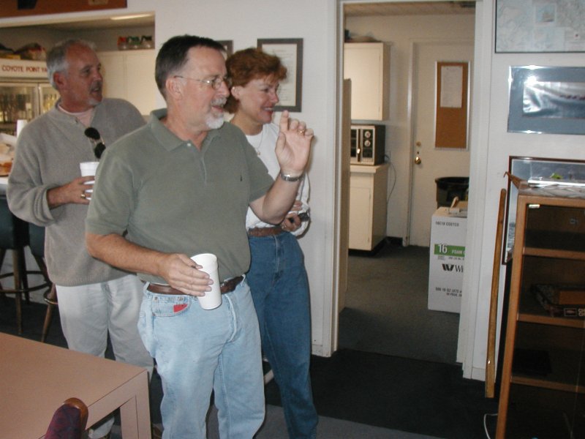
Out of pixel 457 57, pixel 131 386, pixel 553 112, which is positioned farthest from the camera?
pixel 457 57

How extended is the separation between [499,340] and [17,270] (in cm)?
286

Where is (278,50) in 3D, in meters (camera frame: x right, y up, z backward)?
(-0.07, 0.88, -2.89)

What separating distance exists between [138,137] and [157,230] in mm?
255

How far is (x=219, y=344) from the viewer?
1.56m

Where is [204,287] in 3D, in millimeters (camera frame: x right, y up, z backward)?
(-213, -165, -1350)

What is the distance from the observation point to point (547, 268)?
7.59ft

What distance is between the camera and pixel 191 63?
151cm

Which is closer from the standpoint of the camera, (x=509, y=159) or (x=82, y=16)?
(x=509, y=159)

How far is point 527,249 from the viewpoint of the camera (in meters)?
2.04

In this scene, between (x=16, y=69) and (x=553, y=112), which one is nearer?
(x=553, y=112)

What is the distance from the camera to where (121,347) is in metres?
2.23

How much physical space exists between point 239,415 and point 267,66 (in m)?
1.22

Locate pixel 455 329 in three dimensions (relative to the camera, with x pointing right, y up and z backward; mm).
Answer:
(1049, -710, -3607)

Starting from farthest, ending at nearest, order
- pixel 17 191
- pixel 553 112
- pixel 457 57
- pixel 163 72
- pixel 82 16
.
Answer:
1. pixel 457 57
2. pixel 82 16
3. pixel 553 112
4. pixel 17 191
5. pixel 163 72

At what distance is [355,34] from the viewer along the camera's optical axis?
5523 mm

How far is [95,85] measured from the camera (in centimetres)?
209

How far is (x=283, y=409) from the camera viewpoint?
238 cm

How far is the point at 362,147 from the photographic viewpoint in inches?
203

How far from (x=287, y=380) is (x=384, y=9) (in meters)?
3.97

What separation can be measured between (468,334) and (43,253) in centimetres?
234

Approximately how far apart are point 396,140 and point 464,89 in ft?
2.57

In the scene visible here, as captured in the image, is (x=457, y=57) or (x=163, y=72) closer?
(x=163, y=72)
